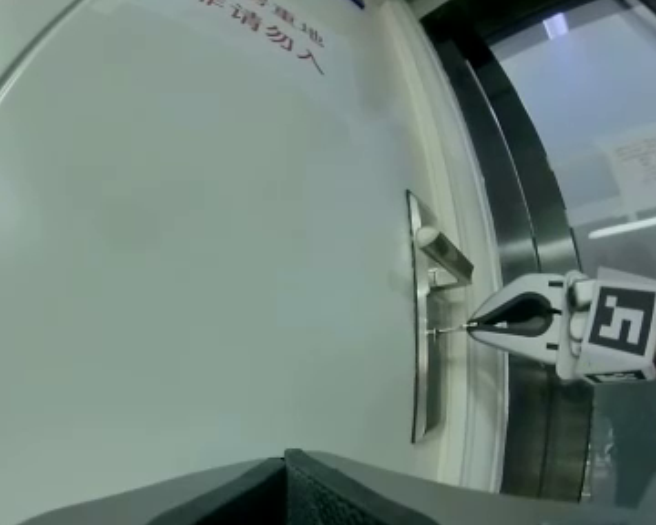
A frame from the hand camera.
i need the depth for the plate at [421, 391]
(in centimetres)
around 30.5 cm
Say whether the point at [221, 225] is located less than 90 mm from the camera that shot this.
nope
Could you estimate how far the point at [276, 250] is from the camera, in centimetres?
around 21.1 cm
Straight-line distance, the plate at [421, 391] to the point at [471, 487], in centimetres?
around 18.6 cm
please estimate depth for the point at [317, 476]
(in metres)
around 0.074 m
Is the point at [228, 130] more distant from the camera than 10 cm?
yep
